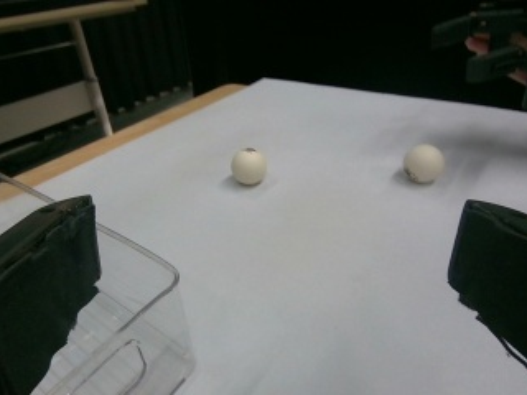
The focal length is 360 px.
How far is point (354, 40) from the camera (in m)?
1.10
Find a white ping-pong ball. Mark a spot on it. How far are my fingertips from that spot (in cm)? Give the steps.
Where the fingertips would meet: pixel (272, 218), depth: about 11.2 cm
White ping-pong ball: pixel (249, 163), depth: about 38.8 cm
Ahead = object depth - fingertip depth = 38.8 - 11.2 = 27.6 cm
Right of the fingertips: about 0.1 cm
Down from the fingertips: about -4.3 cm
Total distance = sqrt(ahead^2 + right^2 + down^2) = sqrt(27.6^2 + 0.1^2 + (-4.3)^2) = 27.9 cm
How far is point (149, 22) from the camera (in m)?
2.21
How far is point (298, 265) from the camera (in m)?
0.30
